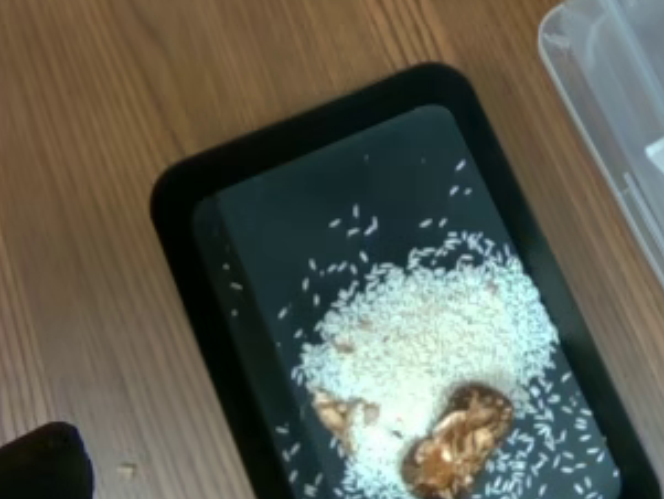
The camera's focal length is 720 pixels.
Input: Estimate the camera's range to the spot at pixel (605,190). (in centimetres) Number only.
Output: 40.3
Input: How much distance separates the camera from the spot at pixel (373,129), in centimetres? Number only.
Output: 42.3
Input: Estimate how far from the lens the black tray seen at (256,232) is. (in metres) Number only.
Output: 0.424
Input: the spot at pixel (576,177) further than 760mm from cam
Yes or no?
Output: no
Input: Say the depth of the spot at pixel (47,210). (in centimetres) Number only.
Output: 44.2
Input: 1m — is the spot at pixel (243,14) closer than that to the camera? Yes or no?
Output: yes
